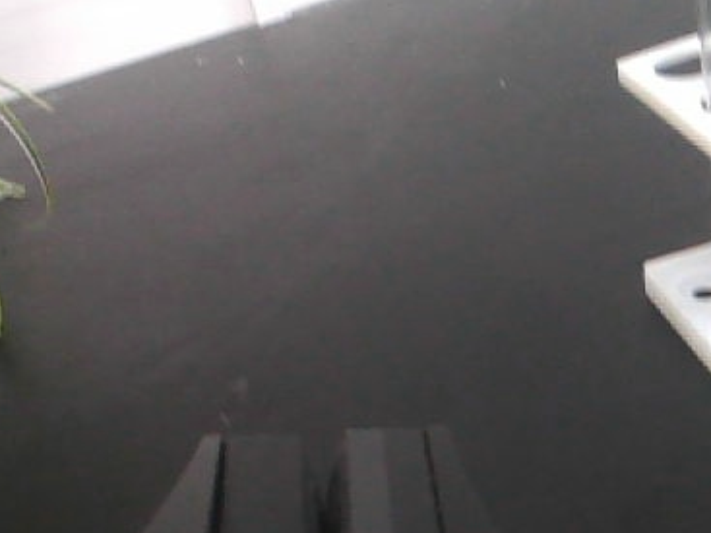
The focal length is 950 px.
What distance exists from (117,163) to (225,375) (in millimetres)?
280

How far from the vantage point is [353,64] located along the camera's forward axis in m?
0.677

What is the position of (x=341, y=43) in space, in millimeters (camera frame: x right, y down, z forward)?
(-10, -168, 720)

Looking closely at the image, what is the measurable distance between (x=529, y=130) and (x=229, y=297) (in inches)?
7.52

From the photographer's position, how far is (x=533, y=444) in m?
0.326

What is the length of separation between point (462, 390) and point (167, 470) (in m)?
0.115

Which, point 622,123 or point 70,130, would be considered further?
point 70,130

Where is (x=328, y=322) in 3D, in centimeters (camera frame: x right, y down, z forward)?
(-1.2, 2.5, 41.5)

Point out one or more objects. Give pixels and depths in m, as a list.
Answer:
- black table [305, 227]: 0.492 m

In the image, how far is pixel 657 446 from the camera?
31.2cm

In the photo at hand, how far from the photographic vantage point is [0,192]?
2.053ft

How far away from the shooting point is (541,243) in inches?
16.77

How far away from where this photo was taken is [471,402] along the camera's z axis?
0.350 meters

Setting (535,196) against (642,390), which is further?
(535,196)

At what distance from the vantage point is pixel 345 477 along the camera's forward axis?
0.338 ft

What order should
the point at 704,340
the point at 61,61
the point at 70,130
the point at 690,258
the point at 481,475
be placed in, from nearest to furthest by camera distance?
the point at 481,475, the point at 704,340, the point at 690,258, the point at 70,130, the point at 61,61

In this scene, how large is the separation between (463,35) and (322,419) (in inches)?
15.38

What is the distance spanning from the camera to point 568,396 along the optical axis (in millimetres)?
342
